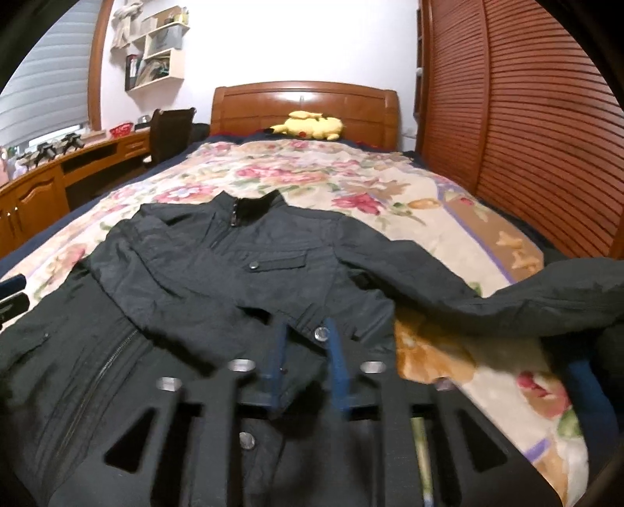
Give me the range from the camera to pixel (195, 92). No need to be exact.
156 cm
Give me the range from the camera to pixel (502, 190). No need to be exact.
59 cm
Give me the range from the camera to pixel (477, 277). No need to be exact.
32 cm
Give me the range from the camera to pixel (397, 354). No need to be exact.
22 cm
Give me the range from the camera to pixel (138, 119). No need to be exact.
158 cm
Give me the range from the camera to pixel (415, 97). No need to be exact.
145 cm
